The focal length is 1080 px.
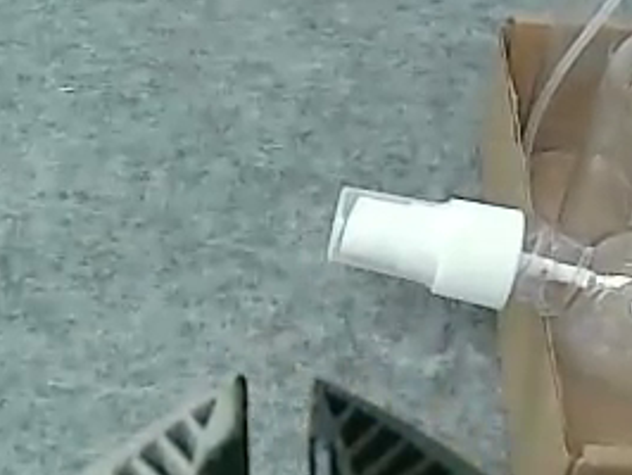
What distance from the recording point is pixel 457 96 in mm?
450

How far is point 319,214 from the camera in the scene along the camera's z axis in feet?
1.356

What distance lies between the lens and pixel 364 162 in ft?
1.400

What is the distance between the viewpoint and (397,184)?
1.383 ft

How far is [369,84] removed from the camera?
45.0cm
